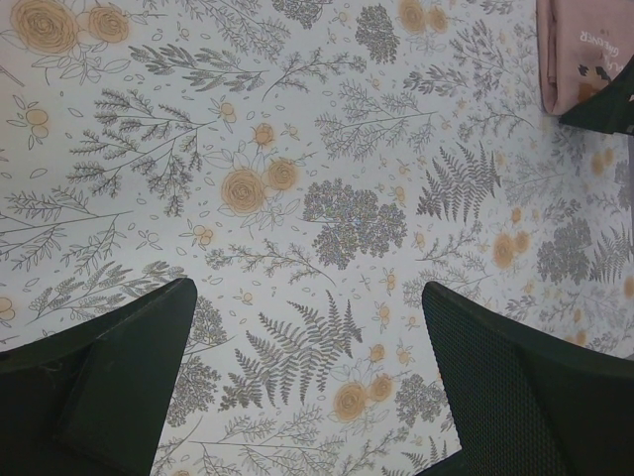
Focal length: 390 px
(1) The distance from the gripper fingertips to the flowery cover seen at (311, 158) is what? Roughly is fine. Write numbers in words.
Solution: twenty-four centimetres
